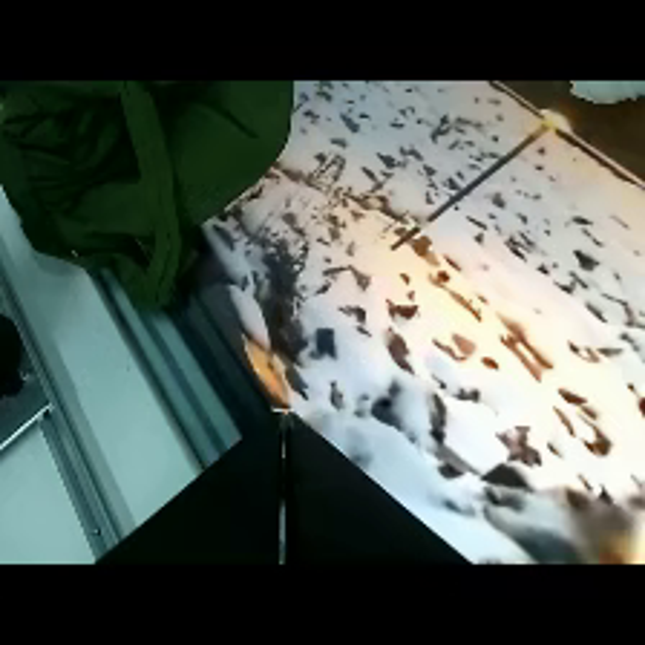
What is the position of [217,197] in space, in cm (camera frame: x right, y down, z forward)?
(-5.4, -13.7, 56.3)

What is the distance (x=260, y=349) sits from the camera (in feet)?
1.71

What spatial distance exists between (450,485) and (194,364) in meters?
0.23

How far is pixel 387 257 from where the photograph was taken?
1.636 ft

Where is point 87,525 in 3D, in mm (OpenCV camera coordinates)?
(-156, 136, 536)

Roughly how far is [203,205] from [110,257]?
106mm

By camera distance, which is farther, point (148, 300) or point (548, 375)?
point (148, 300)

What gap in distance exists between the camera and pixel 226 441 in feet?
1.65

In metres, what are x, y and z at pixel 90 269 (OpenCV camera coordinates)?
(-0.179, -0.084, 0.624)

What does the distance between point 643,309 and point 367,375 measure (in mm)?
179

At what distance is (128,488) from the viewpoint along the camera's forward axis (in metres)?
0.53

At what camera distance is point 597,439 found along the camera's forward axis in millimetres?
391

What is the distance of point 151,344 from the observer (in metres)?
0.57

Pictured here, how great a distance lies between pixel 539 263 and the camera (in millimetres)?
447

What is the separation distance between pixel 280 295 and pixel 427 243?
121 millimetres

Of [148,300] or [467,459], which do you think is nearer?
[467,459]

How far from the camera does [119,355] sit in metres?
0.58

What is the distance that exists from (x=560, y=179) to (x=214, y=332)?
283 millimetres

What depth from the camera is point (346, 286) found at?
0.51 meters
